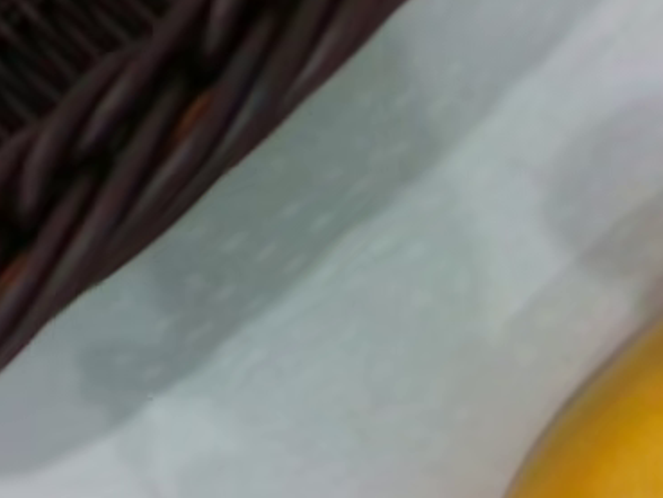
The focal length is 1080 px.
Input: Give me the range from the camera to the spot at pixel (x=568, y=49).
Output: 225 mm
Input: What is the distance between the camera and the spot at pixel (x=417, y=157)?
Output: 223 mm
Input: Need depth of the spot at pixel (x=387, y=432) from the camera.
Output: 220 mm
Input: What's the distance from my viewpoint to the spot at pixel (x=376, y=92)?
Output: 224 mm
